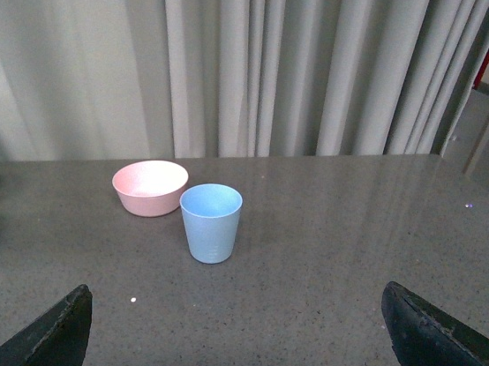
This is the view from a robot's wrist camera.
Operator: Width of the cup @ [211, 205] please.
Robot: Roughly 6.5 centimetres.
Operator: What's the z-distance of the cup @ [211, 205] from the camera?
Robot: Roughly 47.3 centimetres.
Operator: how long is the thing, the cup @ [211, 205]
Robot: Roughly 10.4 centimetres.
